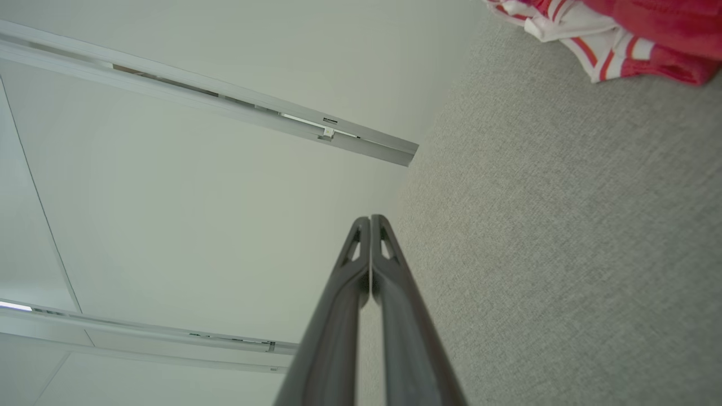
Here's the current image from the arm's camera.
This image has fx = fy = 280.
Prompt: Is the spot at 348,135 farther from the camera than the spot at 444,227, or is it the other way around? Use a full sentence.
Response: For the spot at 348,135 versus the spot at 444,227, the deeper object is the spot at 348,135.

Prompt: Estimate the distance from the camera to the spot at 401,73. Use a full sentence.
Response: Judging by eye, the spot at 401,73 is 0.640 meters from the camera.

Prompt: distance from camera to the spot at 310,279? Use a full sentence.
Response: Seen from the camera, the spot at 310,279 lies at a depth of 1.035 meters.

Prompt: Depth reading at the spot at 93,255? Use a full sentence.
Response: Seen from the camera, the spot at 93,255 lies at a depth of 0.919 meters.

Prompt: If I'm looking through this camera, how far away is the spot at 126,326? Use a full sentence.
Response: The spot at 126,326 appears at a camera distance of 1.102 meters.

